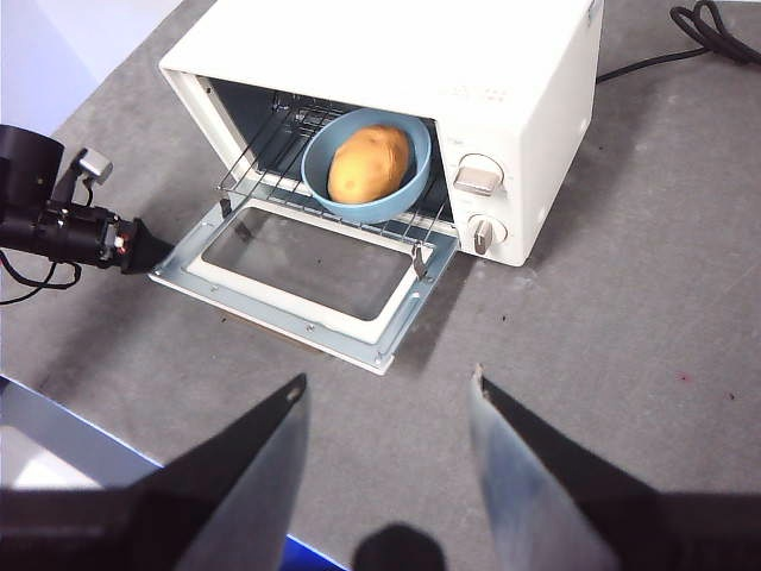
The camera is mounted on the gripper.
Operator: Jaw opening for the potato in inches? No need to be exact. Return JSON.
Robot: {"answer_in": 3}
Operator: At what distance from the camera does the blue bowl appear in inches? No need to be exact. Return JSON.
Robot: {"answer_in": 20}
Operator: Estimate the distance between the camera and the potato. (in inches) No need to be exact. Return JSON.
Robot: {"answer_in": 18}
